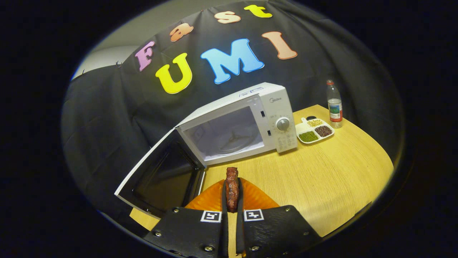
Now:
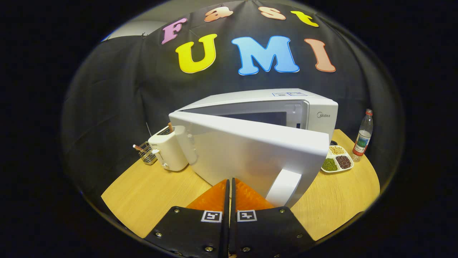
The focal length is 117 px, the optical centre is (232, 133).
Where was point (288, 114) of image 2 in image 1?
[251, 107]
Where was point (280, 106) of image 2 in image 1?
[244, 103]
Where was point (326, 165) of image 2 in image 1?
[306, 138]
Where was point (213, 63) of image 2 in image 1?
[191, 80]
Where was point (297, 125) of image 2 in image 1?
[262, 112]
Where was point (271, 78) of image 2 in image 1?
[242, 80]
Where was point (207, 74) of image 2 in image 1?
[190, 91]
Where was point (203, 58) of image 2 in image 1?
[182, 78]
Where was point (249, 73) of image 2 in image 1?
[223, 80]
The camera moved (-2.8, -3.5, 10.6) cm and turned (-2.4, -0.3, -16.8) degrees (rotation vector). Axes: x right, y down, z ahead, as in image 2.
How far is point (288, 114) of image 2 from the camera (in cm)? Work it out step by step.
Match in image 1: (251, 107)
Lens distortion: too large to triangulate
Estimated depth ≈ 20.2 cm
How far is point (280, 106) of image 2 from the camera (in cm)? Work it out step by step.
Match in image 1: (244, 103)
Lens distortion: too large to triangulate
Estimated depth ≈ 20.1 cm
